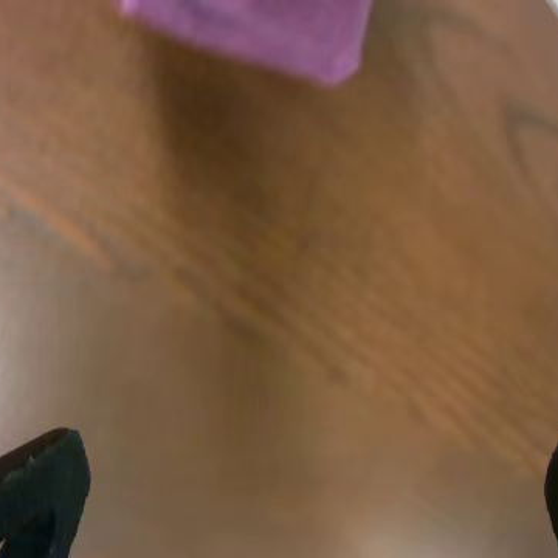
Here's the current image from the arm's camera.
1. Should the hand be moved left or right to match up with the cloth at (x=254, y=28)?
left
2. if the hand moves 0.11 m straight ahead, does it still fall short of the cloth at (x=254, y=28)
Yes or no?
yes
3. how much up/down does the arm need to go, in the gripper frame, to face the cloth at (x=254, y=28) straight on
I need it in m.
up by 0.075 m
